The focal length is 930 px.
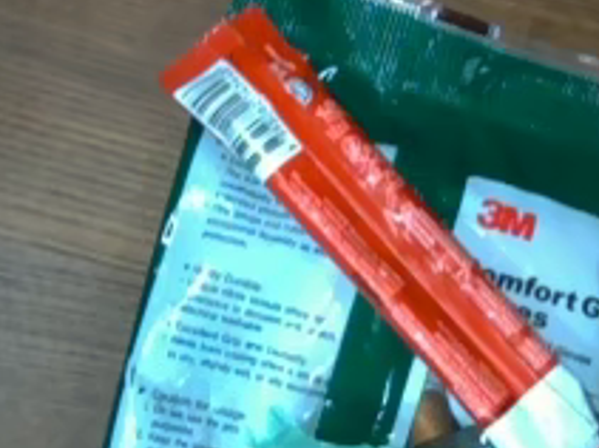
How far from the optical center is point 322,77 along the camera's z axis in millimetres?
256

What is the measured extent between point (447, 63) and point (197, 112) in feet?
0.231

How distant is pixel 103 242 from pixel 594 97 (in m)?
0.143

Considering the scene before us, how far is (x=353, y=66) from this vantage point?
0.846 ft

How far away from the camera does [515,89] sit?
0.260 m

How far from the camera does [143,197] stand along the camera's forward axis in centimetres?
26.1

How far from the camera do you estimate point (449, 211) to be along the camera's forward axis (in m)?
0.245

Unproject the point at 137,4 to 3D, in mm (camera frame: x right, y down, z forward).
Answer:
(-43, -59, 268)

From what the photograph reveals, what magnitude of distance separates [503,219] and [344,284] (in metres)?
0.046

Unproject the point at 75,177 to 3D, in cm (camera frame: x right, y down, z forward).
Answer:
(-5.9, -1.2, 26.2)

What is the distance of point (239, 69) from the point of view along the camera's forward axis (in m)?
0.246

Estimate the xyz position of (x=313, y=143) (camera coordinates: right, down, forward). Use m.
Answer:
(0.004, -0.020, 0.239)

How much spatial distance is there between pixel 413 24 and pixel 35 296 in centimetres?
12.7

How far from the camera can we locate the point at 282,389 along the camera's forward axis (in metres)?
0.241

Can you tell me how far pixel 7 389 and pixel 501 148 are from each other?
0.486 ft

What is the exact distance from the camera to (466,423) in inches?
9.07

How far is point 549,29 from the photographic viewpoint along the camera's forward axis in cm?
26.7
